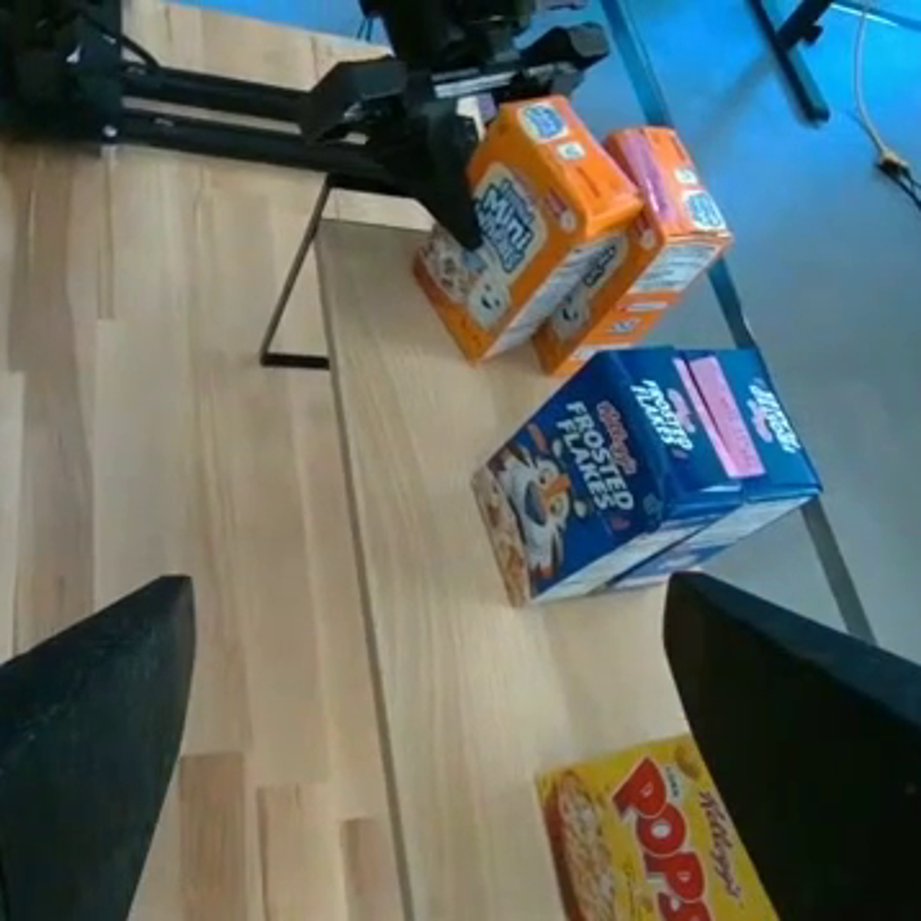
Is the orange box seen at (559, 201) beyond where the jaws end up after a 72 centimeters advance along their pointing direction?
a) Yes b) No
b

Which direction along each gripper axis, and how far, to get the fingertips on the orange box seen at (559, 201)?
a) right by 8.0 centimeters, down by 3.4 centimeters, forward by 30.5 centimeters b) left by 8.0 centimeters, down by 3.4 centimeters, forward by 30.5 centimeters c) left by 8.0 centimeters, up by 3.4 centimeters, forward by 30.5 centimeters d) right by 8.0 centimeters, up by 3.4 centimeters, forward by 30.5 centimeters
d

